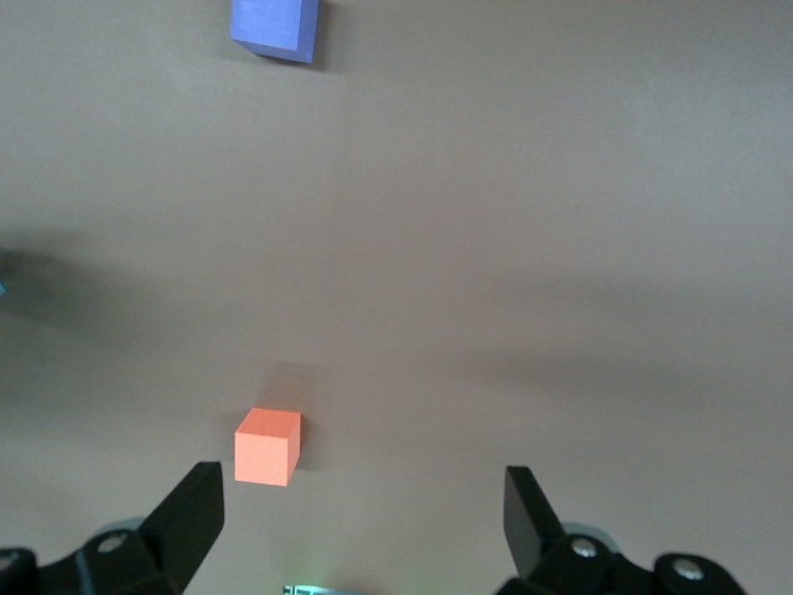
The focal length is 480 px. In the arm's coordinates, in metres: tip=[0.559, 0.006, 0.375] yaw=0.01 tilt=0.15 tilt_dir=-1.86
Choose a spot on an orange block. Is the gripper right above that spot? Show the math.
Orange block: pixel (268, 448)
Where the gripper would land: (401, 264)
Error right in the picture ≈ -0.150 m
Error up in the picture ≈ -0.197 m
Picture right, in the arm's axes = (cos(yaw), sin(yaw)) = (cos(0.01), sin(0.01)) = (1.000, 0.010)
Picture up, in the arm's axes = (-sin(yaw), cos(yaw)) = (-0.010, 1.000)
Move = error right × picture right + error up × picture up = -0.150 × (1.000, 0.010) + (-0.197) × (-0.010, 1.000) = (-0.148, -0.199) m
New position = tip + move = (0.559, 0.006) + (-0.148, -0.199) = (0.411, -0.193) m
Length of the move = √((-0.148)² + (-0.199)²) = 0.248 m
Lined up (within 0.02 m)? 0.248 ≥ 0.02, so no
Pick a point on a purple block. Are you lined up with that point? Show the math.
Purple block: pixel (273, 24)
Where the gripper would land: (401, 264)
Error right in the picture ≈ -0.106 m
Error up in the picture ≈ 0.225 m
Picture right, in the arm's axes = (cos(yaw), sin(yaw)) = (cos(0.01), sin(0.01)) = (1.000, 0.010)
Picture up, in the arm's axes = (-sin(yaw), cos(yaw)) = (-0.010, 1.000)
Move = error right × picture right + error up × picture up = -0.106 × (1.000, 0.010) + 0.225 × (-0.010, 1.000) = (-0.108, 0.224) m
New position = tip + move = (0.559, 0.006) + (-0.108, 0.224) = (0.451, 0.230) m
Length of the move = √((-0.108)² + 0.224²) = 0.249 m
Lined up (within 0.02 m)? 0.249 ≥ 0.02, so no
